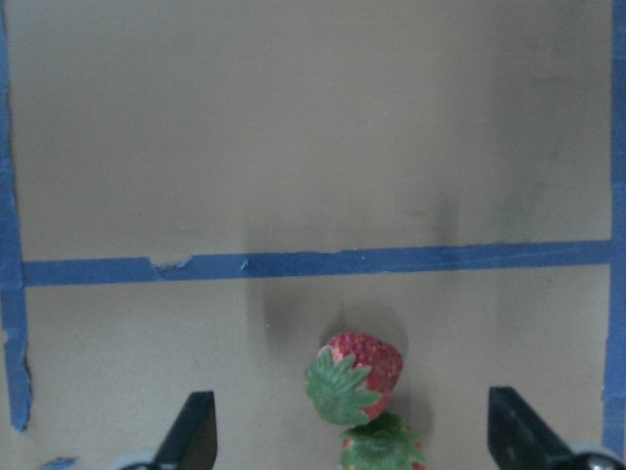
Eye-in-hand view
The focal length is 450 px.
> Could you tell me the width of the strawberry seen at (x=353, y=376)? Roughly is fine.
approximately 3 centimetres
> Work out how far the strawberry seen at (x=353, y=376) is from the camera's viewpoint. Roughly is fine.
approximately 16 centimetres
